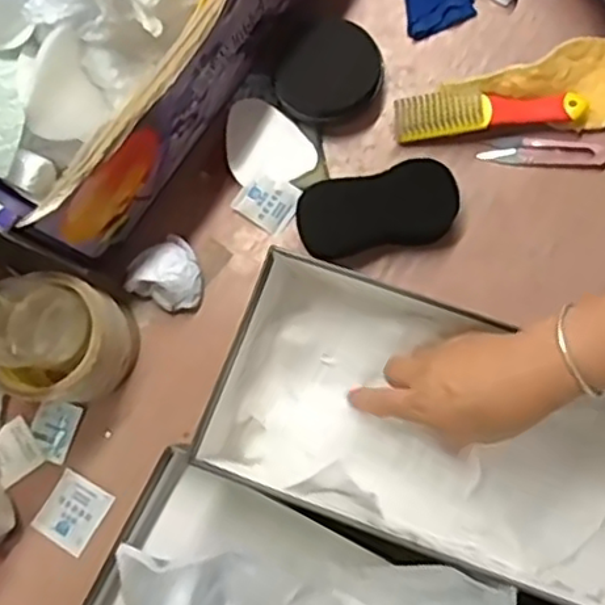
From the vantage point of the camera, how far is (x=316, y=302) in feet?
1.982

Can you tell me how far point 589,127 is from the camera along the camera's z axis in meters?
0.610

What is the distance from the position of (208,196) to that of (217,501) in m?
0.239

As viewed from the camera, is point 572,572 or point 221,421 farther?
point 221,421

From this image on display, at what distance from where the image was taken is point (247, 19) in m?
0.583

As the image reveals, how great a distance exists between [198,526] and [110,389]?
129mm

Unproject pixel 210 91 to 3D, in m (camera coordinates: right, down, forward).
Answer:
(-0.073, -0.171, 0.615)

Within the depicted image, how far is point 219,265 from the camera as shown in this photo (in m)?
0.645

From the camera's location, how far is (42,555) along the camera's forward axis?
2.053 feet

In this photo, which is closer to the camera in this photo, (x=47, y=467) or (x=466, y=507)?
(x=466, y=507)

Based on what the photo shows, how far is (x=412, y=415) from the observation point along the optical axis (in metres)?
0.525

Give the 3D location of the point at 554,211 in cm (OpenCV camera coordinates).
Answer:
(20.7, -7.4, 61.0)

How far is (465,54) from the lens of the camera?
2.112 feet

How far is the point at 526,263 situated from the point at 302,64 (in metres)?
0.247

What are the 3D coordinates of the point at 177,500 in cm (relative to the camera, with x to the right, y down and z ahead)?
(-8.6, 13.8, 58.3)

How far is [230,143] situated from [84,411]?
24.2 centimetres

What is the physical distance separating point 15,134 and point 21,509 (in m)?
0.282

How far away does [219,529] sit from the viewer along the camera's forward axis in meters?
0.578

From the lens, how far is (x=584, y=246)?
1.980 ft

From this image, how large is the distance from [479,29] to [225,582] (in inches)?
18.92
